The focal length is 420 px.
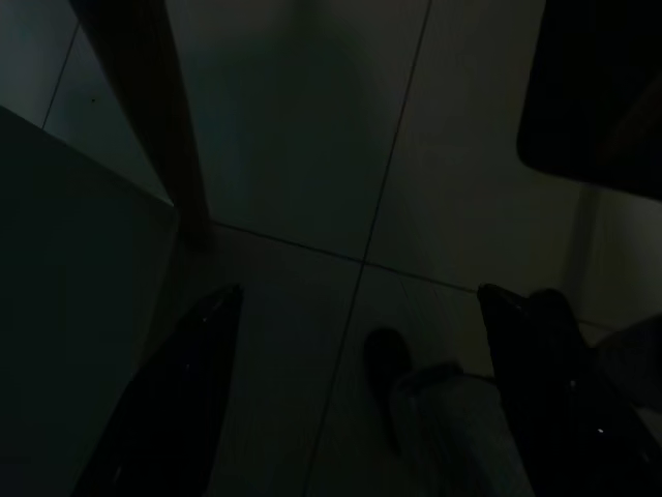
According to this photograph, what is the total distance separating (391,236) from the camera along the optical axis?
650mm

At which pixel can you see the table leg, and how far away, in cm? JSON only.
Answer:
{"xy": [155, 114], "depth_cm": 29.3}

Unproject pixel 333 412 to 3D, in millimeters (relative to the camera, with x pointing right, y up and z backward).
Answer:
(2, -240, -612)

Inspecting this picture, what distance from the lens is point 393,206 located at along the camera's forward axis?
65.6cm

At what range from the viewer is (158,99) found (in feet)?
0.919

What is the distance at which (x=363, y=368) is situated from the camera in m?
0.623

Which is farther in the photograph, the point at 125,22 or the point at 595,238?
the point at 595,238

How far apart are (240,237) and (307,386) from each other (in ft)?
0.808

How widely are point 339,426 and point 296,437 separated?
0.065 m

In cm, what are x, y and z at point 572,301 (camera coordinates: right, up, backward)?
(37.1, -8.1, -63.9)

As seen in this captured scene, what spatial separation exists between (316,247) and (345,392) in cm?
22.1

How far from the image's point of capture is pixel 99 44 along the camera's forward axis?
230 millimetres

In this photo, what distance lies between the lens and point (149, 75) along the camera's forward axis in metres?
0.256

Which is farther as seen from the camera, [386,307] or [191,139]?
[386,307]

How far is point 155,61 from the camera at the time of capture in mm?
250

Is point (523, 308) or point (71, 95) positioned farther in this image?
point (71, 95)

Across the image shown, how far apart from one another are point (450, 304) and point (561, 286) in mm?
176

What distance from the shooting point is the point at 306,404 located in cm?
61.2
